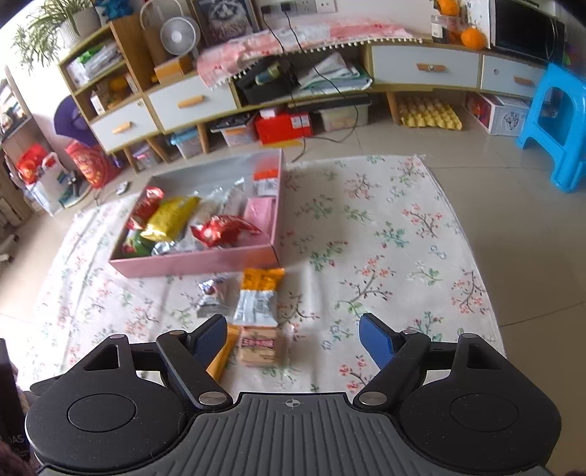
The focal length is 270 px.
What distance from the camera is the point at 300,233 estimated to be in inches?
13.84

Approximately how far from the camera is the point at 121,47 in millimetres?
691

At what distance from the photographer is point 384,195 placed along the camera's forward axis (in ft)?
1.20

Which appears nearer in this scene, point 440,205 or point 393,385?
point 393,385

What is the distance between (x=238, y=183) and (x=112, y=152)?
1182 mm

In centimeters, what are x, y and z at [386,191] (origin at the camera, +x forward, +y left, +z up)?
(36.8, -13.2, 8.7)

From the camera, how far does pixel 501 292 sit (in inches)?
21.64

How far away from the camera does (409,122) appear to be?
1001mm

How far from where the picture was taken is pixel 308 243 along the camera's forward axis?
338 millimetres

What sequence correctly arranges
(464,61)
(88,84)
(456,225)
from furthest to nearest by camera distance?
1. (88,84)
2. (464,61)
3. (456,225)

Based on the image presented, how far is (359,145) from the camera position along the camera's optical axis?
988 millimetres

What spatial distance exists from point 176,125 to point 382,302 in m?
1.15

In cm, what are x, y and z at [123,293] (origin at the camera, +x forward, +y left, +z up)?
(34.6, 25.3, -6.1)

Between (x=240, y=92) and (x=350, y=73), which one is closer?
(x=350, y=73)

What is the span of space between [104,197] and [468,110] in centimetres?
198.1

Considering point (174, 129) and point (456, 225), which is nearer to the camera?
point (456, 225)

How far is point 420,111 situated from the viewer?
1.02 meters

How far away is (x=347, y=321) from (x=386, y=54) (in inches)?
38.46

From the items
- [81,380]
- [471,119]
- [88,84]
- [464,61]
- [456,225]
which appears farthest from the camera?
[471,119]

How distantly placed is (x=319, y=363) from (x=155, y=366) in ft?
0.64

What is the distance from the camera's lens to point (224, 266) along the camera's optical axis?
0.32 metres

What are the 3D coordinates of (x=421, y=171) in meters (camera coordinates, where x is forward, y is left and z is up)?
(0.382, -0.200, 0.127)

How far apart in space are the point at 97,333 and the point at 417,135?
3.909 ft
